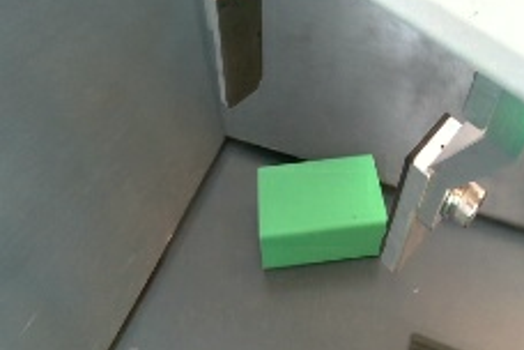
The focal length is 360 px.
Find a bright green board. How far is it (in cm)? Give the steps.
Pixel: (322, 210)
Endpoints: (259, 218), (383, 204)
Apparent size = sqrt((383 - 259)^2 + (218 - 204)^2) = 125 px
Real size: about 9.8 cm
Distance from the camera = focal length * real size / apparent size = 360 * 9.8 / 125 = 28.2 cm
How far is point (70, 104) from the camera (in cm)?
27.5
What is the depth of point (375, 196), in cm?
29.0
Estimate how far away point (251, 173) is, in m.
0.360
